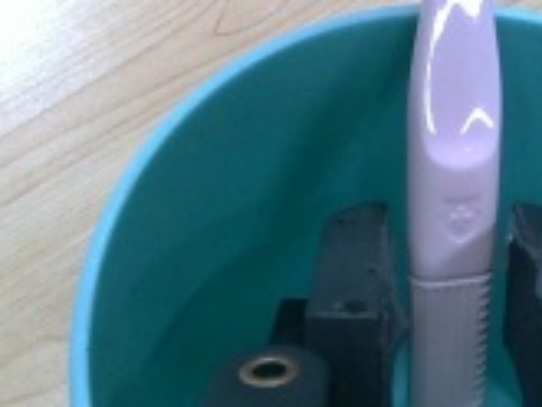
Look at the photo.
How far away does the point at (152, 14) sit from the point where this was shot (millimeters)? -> I'd say 232mm.
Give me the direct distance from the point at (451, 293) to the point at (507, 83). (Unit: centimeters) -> Best guess: 2.8cm.
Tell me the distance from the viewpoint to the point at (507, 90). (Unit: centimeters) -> Maybe 9.2cm.
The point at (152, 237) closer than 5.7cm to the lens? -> no
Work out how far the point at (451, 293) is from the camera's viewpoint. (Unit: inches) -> About 3.4in.
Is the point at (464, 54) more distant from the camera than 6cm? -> yes
